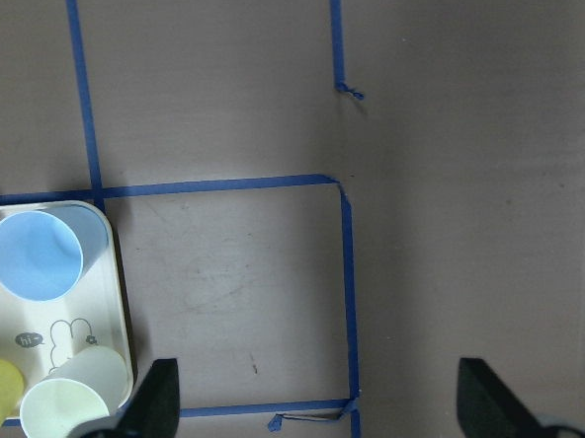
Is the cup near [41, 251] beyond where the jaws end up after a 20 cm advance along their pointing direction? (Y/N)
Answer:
Y
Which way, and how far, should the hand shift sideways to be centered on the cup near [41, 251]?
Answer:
left by 0.244 m
